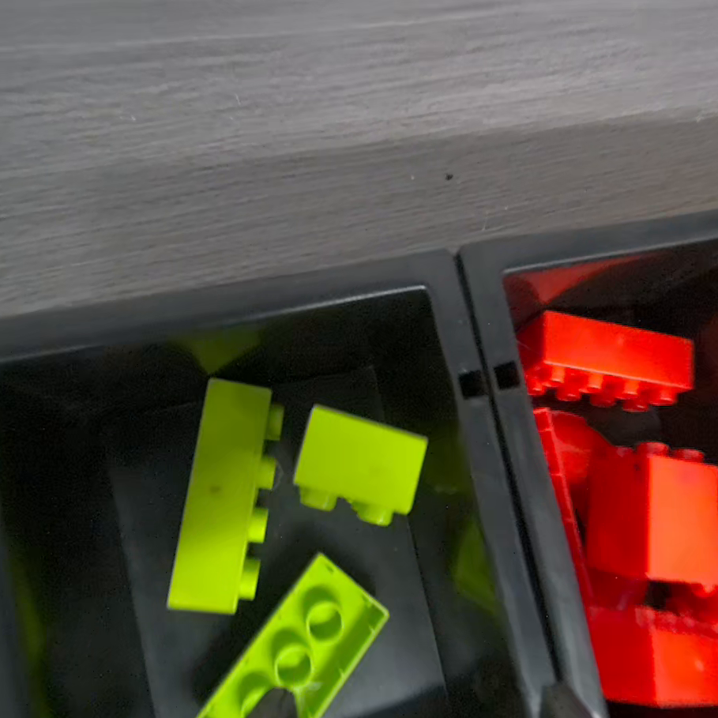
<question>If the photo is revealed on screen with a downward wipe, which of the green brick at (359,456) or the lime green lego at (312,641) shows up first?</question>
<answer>the green brick</answer>
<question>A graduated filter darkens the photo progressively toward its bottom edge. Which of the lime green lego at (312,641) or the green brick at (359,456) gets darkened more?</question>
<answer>the lime green lego</answer>
